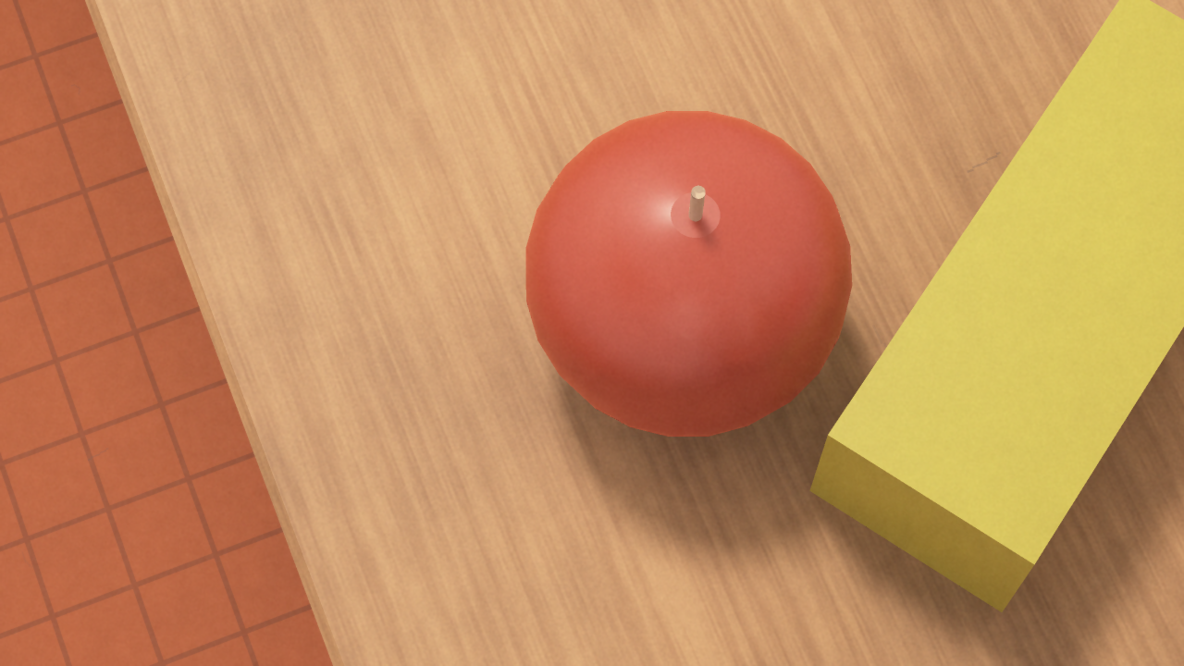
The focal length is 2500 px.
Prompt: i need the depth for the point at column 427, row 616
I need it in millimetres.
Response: 479 mm

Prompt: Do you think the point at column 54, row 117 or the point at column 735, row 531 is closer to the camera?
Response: the point at column 735, row 531

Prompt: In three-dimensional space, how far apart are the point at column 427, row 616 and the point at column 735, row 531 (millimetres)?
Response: 62 mm

